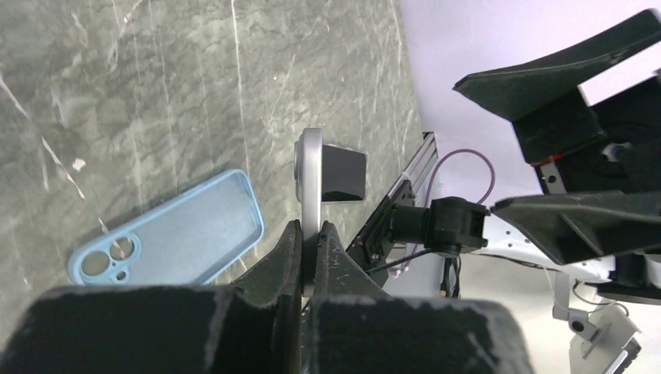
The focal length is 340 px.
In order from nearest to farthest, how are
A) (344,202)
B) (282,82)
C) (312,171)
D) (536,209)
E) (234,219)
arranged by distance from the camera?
1. (312,171)
2. (536,209)
3. (234,219)
4. (282,82)
5. (344,202)

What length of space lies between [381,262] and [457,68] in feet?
1.371

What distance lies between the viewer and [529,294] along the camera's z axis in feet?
3.001

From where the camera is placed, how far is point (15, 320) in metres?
0.190

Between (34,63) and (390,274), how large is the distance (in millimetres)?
545

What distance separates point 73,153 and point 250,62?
17.6 cm

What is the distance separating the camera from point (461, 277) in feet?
3.312

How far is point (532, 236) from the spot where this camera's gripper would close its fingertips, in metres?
0.136

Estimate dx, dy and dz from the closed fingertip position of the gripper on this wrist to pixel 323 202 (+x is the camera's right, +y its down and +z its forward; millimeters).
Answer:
(-1, 0, 282)

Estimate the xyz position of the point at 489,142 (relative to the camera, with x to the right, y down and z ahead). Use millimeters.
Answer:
(343, -101, 720)

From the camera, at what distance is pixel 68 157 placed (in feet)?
0.680

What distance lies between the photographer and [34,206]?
7.67 inches

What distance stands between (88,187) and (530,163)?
0.309m

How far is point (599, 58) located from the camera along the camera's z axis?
0.688ft

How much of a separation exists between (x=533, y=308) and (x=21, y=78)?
1.111m

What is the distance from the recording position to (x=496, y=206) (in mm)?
180

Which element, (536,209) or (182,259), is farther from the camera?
(182,259)

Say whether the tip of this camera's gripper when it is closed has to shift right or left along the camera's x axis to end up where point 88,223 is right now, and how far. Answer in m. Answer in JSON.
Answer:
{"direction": "left", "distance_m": 0.152}

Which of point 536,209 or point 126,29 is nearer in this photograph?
point 536,209

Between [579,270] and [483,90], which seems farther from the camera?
[579,270]

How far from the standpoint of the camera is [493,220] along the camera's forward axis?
491 mm

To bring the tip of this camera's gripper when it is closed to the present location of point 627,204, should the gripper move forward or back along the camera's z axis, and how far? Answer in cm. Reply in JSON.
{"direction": "forward", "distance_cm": 2.1}

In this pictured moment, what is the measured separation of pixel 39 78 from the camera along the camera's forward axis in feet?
0.640

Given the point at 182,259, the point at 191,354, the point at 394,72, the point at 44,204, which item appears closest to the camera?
the point at 191,354

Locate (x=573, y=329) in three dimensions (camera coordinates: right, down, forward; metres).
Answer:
(0.566, 0.325, 0.772)

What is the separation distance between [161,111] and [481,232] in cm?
43.8

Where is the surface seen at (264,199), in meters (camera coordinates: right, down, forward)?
(-0.067, 0.011, 0.347)
